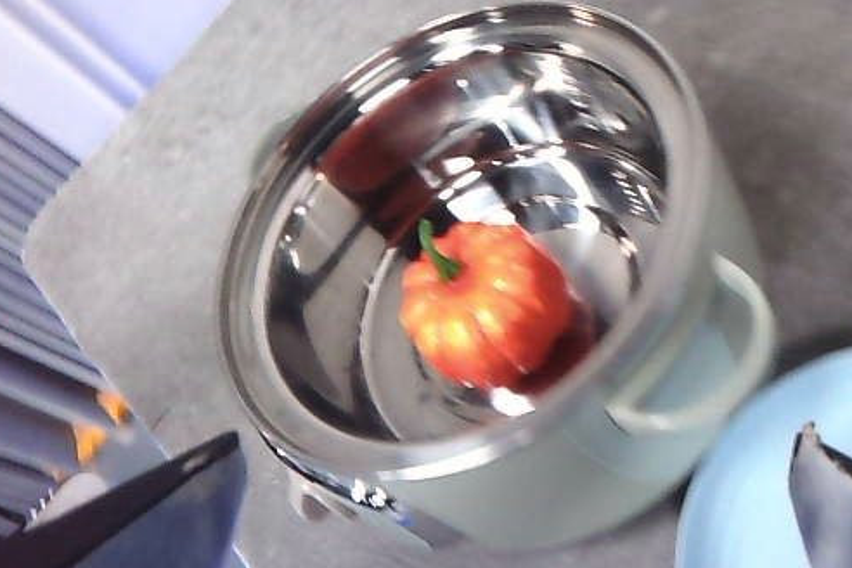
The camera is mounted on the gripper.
If the image were flipped left-to-right, on which side of the steamer would the orange pumpkin be, left or right?
Answer: Right.
Scanning the photo from its right edge to its left, does the centre come before or after the steamer?
Answer: After.
When handing tools across in bottom-to-top image order, which of the steamer or the orange pumpkin passes over first?
Answer: The steamer.
